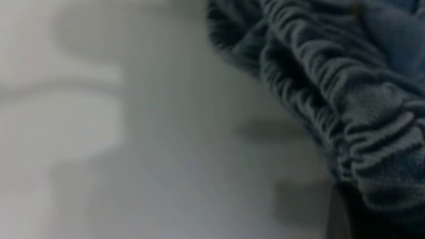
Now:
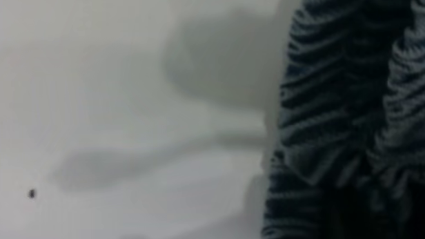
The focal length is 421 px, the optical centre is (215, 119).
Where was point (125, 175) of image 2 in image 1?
out of view
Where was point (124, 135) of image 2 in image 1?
out of view
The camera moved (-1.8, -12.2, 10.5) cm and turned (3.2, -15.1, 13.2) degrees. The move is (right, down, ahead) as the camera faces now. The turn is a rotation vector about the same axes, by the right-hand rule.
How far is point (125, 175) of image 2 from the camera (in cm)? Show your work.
Same point in image 1: out of view, so can't triangulate
Depth ≈ 12.0 cm
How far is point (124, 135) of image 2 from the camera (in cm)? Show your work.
Same point in image 1: out of view, so can't triangulate
Depth ≈ 12.1 cm
